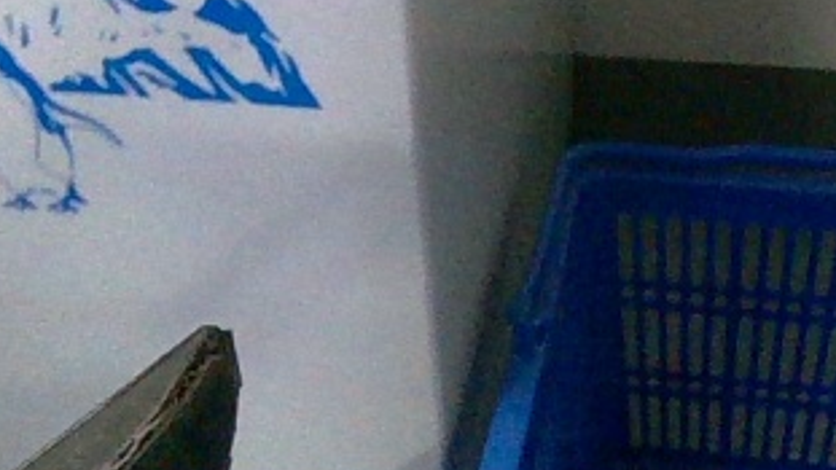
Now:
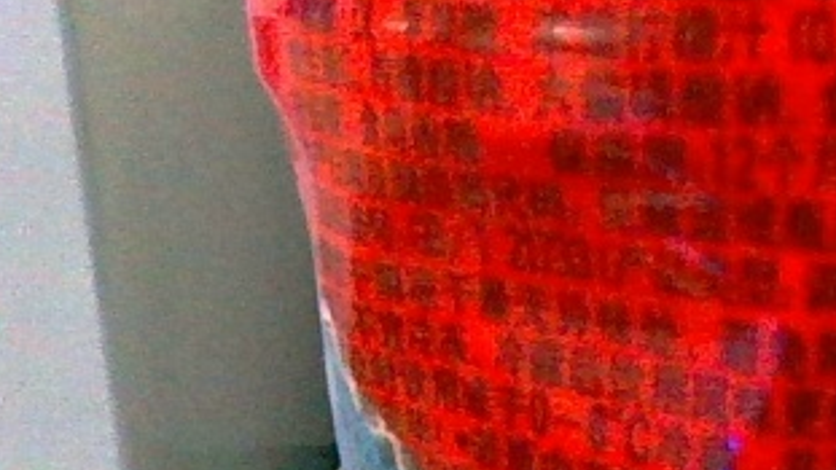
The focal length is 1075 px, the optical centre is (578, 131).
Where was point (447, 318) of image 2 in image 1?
moved
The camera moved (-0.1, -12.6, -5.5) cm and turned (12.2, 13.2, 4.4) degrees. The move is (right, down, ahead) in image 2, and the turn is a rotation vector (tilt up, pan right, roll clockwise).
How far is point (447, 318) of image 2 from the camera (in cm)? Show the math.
In image 1: it moved, so can't triangulate
Estimated depth ≈ 6.4 cm
